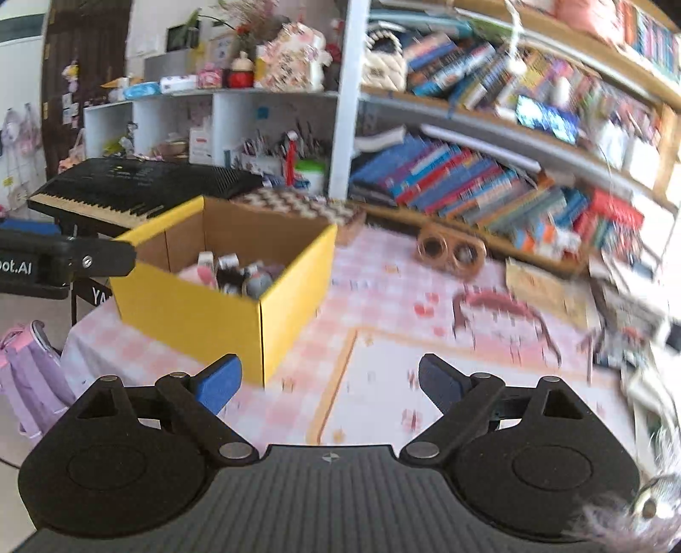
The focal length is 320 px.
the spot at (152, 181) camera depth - 0.762m
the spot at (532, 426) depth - 0.057m
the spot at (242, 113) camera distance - 0.916m
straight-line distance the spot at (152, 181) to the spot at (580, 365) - 1.076m
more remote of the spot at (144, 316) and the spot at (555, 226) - The spot at (555, 226)
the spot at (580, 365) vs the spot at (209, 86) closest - The spot at (580, 365)
